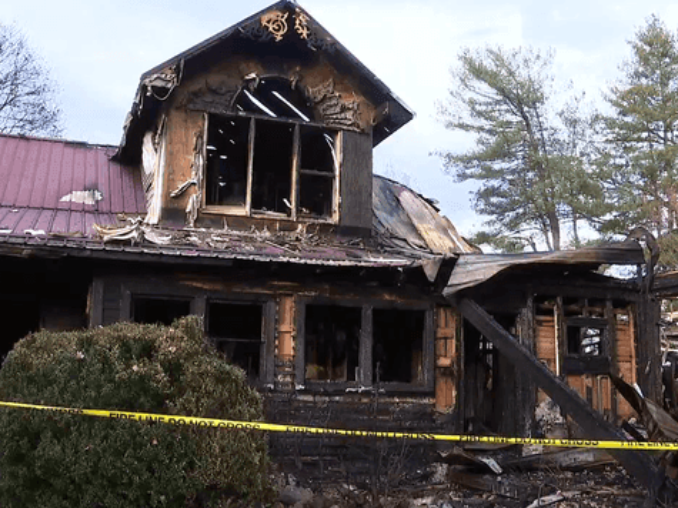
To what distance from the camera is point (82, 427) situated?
618 centimetres

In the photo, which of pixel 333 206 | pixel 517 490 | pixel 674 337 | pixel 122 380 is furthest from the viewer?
pixel 674 337

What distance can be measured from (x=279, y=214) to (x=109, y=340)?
5.98 meters

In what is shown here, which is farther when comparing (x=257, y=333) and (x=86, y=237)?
(x=257, y=333)

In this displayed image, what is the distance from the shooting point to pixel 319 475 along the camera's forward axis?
10062 mm

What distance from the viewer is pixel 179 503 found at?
6.15m

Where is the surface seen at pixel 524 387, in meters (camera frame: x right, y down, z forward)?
(2.65, 1.91, 11.50)

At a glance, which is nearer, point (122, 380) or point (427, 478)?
point (122, 380)

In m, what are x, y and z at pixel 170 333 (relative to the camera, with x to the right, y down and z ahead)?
(-1.44, 0.68, 6.77)

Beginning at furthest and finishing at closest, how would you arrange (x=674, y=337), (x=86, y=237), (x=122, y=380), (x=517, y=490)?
(x=674, y=337) → (x=86, y=237) → (x=517, y=490) → (x=122, y=380)

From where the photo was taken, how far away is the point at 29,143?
1514 centimetres

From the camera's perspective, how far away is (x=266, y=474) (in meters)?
6.57

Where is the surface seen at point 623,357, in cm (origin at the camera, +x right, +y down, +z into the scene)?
(449, 164, 1279)

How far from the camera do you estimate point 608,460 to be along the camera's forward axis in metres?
9.42

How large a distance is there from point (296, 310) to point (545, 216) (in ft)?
78.2

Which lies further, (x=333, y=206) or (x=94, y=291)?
(x=333, y=206)

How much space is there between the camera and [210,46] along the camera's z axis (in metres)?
11.9

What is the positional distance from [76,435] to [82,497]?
0.47 metres

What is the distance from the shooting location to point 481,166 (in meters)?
33.8

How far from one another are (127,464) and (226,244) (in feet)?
17.4

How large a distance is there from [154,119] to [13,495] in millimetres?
7918

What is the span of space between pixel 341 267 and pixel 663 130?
24785mm

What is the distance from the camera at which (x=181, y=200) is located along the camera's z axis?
11896 millimetres
